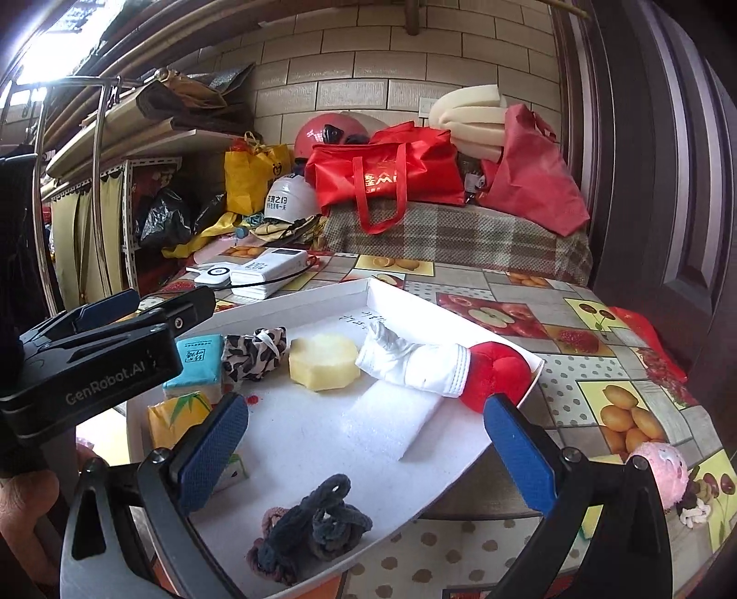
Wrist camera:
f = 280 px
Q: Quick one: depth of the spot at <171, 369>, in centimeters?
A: 8.2 centimeters
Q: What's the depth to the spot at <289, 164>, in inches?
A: 35.7 inches
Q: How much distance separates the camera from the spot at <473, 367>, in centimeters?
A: 19.8 centimeters
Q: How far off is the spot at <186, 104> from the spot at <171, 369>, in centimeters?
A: 96.3 centimeters
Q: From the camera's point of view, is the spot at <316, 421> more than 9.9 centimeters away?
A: yes
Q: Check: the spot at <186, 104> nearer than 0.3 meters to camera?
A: no
